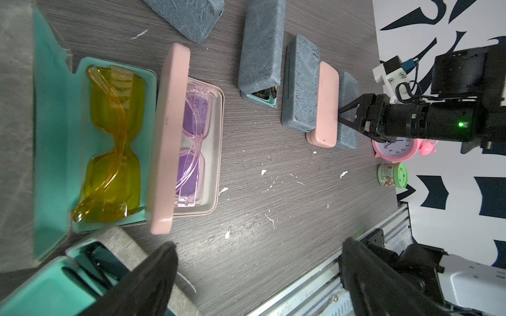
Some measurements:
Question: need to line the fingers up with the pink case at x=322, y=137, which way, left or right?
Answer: Right.

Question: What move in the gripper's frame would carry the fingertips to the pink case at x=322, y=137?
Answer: 12.8 centimetres to the right, 4.4 centimetres down and 25.9 centimetres forward.

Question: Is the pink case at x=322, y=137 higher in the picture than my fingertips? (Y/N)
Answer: Y.

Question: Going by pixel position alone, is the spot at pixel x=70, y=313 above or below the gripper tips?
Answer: Below.

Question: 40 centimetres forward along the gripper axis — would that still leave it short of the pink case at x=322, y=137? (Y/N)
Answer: N.

